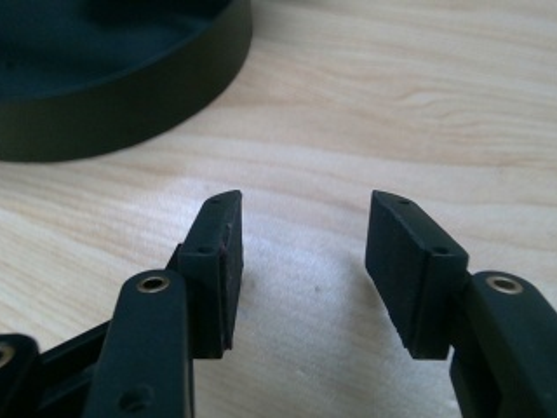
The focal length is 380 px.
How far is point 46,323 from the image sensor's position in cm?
10.6

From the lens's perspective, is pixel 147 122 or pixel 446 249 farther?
pixel 147 122

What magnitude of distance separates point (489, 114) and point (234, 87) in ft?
0.339

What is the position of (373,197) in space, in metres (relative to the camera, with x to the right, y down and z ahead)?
(0.024, -0.003, 0.096)

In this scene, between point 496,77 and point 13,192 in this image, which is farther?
point 496,77

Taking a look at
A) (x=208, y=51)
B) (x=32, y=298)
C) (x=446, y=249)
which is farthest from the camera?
(x=208, y=51)

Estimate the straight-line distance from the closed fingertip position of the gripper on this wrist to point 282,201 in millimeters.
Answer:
19

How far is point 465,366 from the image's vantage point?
6.6cm

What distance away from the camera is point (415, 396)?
3.82 inches

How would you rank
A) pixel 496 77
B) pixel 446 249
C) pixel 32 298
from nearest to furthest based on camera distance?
pixel 446 249, pixel 32 298, pixel 496 77

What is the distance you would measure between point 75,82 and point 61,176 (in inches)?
1.89

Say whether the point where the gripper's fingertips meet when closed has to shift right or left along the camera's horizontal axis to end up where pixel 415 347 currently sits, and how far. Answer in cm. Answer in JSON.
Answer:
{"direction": "right", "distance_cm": 2.0}

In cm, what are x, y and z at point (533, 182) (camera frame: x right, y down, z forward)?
(8.9, -0.9, 13.3)

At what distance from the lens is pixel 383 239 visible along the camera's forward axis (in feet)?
0.293

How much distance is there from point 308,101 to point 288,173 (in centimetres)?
3.7

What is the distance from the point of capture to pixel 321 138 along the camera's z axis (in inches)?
5.61

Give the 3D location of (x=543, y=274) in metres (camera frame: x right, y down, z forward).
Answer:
(0.080, 0.020, 0.114)

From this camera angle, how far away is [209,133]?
0.471 ft

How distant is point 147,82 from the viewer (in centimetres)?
12.1

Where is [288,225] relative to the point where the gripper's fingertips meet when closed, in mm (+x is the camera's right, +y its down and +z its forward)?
(-5, -1, 11)

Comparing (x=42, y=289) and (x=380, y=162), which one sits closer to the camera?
(x=42, y=289)

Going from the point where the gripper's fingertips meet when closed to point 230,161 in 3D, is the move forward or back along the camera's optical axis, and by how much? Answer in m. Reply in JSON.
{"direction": "forward", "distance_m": 0.024}

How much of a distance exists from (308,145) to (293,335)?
69 millimetres

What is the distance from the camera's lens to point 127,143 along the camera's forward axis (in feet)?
0.449

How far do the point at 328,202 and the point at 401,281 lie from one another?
0.051 metres

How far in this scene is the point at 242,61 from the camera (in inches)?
6.40

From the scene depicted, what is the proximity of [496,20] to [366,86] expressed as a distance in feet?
0.277
